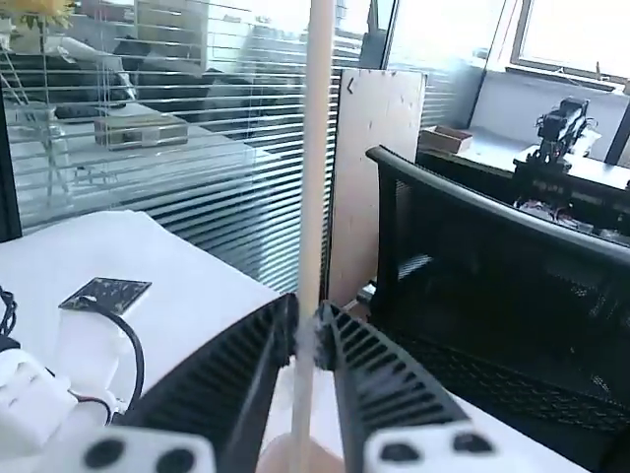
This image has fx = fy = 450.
> Does the spot at (x=180, y=372) appear closer to the camera than the spot at (x=188, y=162) in this picture?
Yes
> Does the spot at (x=275, y=50) appear closer to the camera than the spot at (x=103, y=439) in this picture?
No
> Does the spot at (x=261, y=45) appear closer to the camera than the spot at (x=550, y=100) in this picture?
Yes
> What's the length of the vector from the spot at (x=275, y=50) to the spot at (x=180, y=372)? Answer in a sentence.
In the real scene, the spot at (x=275, y=50) and the spot at (x=180, y=372) are separated by 118.0cm, point to point.
> How far apart, point to point, are the spot at (x=489, y=46) and the spot at (x=261, y=45)? Answer in a sentence.
The estimated distance from the spot at (x=261, y=45) to the spot at (x=489, y=46) is 154.0cm.
